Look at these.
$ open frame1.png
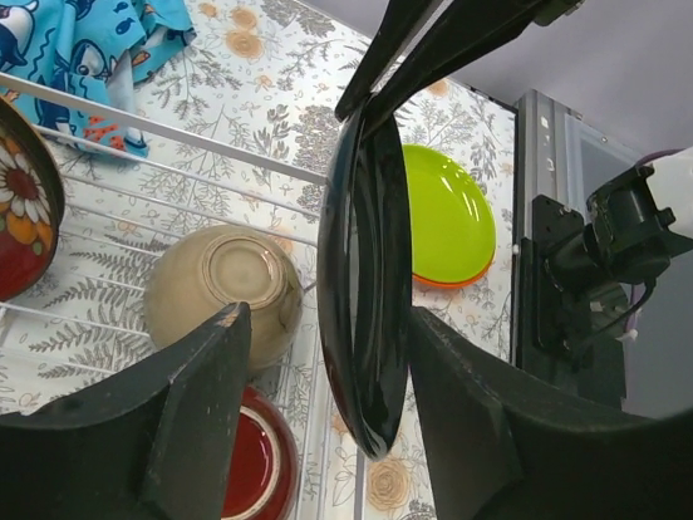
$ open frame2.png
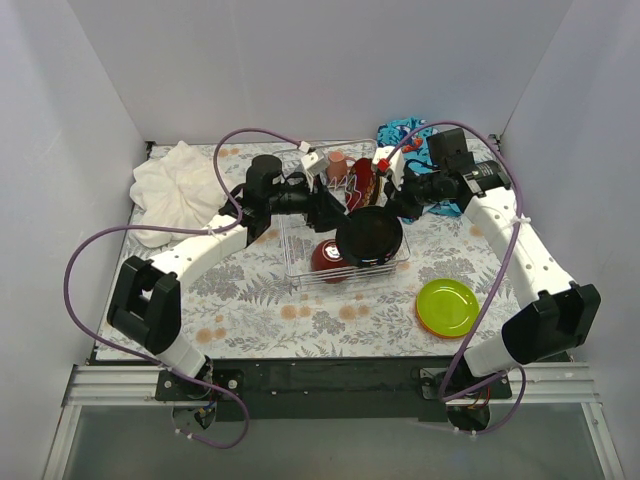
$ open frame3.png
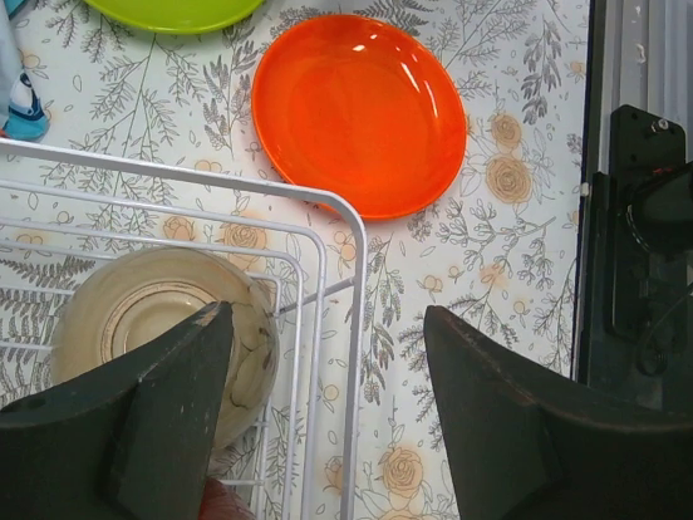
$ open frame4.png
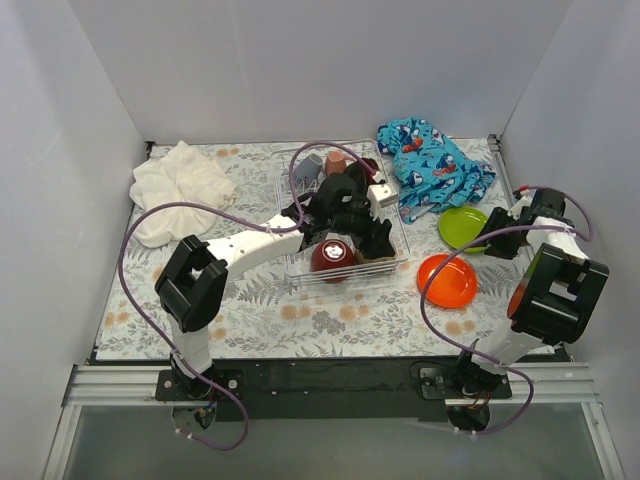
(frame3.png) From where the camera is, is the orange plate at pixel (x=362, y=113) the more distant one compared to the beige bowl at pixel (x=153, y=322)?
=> Yes.
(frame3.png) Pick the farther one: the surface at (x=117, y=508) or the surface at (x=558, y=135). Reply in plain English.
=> From the camera's viewpoint, the farther of the surface at (x=117, y=508) and the surface at (x=558, y=135) is the surface at (x=558, y=135).
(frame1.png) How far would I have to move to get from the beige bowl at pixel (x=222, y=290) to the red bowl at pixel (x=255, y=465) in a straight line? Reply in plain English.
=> The estimated distance from the red bowl at pixel (x=255, y=465) to the beige bowl at pixel (x=222, y=290) is 103 mm.
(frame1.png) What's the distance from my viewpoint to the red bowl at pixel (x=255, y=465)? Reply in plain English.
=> The distance from the camera to the red bowl at pixel (x=255, y=465) is 257 mm.
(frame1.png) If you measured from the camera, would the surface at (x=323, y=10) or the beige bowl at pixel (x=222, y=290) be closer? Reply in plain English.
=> Out of the surface at (x=323, y=10) and the beige bowl at pixel (x=222, y=290), closest to the camera is the beige bowl at pixel (x=222, y=290).
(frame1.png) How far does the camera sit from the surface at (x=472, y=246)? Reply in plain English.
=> The camera sees the surface at (x=472, y=246) at a depth of 491 mm.
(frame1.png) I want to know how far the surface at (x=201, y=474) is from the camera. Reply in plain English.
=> The surface at (x=201, y=474) sits 99 mm from the camera.
